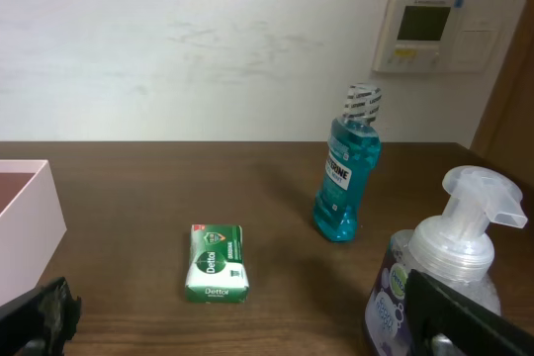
If someone named the wrong side of the teal mouthwash bottle at 354,141 for the green soap packet at 216,285 from the camera's view, which side would a correction say: right or left? left
After swapping the positions of the teal mouthwash bottle at 354,141 and the green soap packet at 216,285 in an editor, which side of the teal mouthwash bottle at 354,141 is the green soap packet at 216,285 on, left or right? right
If the image were mistakenly rotated 180 degrees, which side of centre would the pump bottle at 447,250 land on, right or left? left
